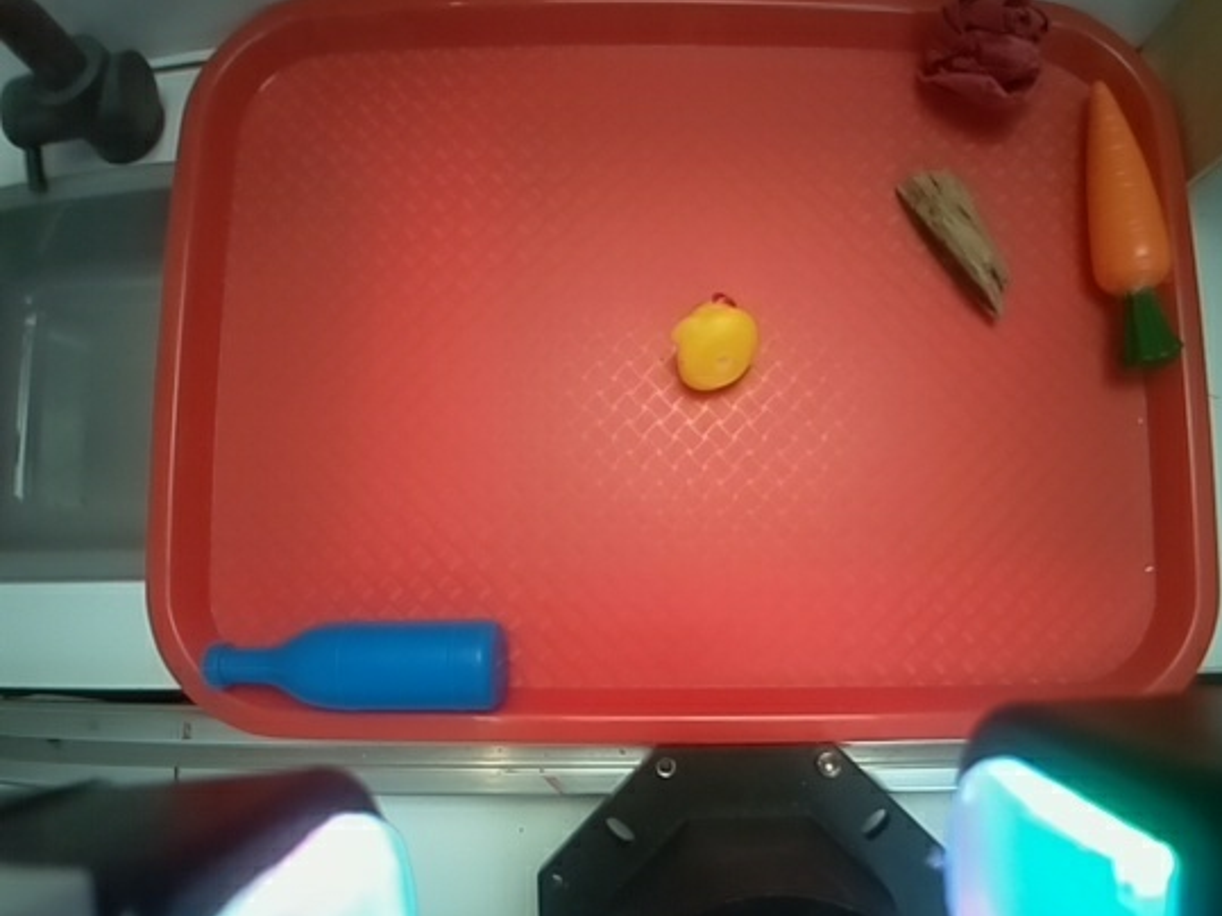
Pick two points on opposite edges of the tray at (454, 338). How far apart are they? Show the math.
Physical span ≈ 40.7 cm
Edge pixels: (159, 370), (1202, 370)
Apparent span = 1202 - 159 = 1043 px
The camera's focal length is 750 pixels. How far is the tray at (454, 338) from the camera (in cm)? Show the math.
Depth = focal length · physical span / apparent span = 750 · 40.7 / 1043 = 29.3 cm
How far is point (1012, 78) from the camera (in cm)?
27.5
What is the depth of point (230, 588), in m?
0.284
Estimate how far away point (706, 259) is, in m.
0.297
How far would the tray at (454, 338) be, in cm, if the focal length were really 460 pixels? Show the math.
Depth = focal length · physical span / apparent span = 460 · 40.7 / 1043 = 18.0 cm
